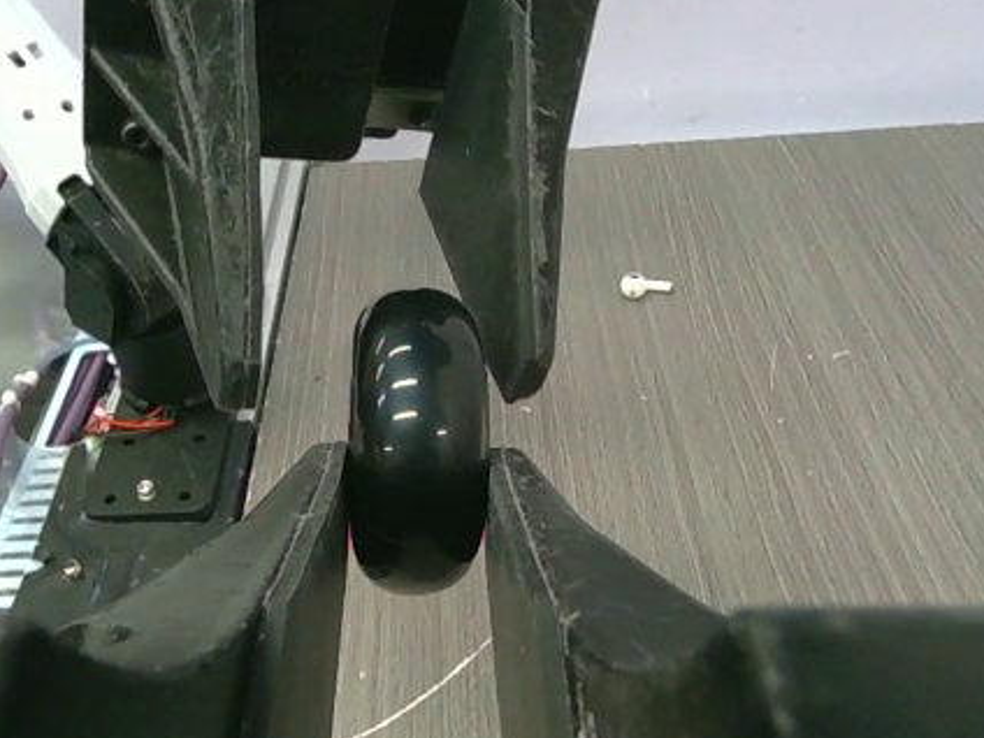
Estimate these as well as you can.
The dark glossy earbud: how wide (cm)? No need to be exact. 2 centimetres
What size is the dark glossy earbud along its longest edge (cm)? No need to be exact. 5 centimetres
